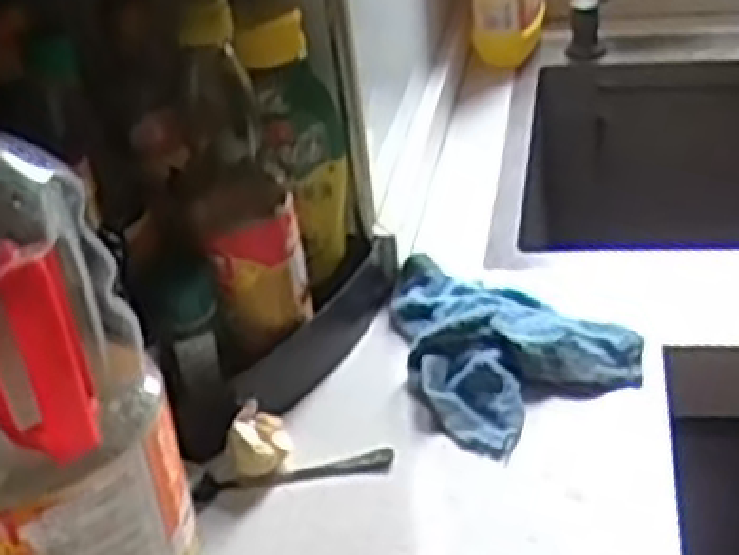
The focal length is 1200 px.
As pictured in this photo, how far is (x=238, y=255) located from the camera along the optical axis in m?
0.710

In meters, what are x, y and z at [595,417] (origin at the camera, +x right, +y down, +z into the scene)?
(0.137, 0.084, 0.722)

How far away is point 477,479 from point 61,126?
30.9cm

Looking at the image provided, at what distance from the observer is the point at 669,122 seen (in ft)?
3.858

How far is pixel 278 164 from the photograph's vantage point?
0.751 meters

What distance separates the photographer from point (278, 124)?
2.401ft

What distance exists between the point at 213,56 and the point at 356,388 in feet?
0.750

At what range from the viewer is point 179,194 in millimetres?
762

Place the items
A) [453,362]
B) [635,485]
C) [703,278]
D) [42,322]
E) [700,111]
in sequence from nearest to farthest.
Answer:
[42,322]
[635,485]
[453,362]
[703,278]
[700,111]

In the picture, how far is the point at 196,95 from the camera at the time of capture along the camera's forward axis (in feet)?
2.245

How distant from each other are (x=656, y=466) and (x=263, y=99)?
1.029ft

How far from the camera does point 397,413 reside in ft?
2.420

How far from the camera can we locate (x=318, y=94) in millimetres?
747

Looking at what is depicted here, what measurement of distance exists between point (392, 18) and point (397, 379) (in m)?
0.492

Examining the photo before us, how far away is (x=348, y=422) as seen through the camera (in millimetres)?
735

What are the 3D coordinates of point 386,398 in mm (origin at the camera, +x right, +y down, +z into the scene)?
(11, 74, 751)

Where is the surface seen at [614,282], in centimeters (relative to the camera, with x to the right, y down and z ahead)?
(16.8, 0.4, 81.2)

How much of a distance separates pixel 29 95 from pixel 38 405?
0.218 meters

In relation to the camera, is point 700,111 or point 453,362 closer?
point 453,362

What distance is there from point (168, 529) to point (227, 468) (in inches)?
4.40

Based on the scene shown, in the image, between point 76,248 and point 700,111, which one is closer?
point 76,248

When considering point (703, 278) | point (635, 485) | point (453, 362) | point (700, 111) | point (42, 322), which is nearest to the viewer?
point (42, 322)

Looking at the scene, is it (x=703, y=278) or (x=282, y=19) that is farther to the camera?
(x=703, y=278)
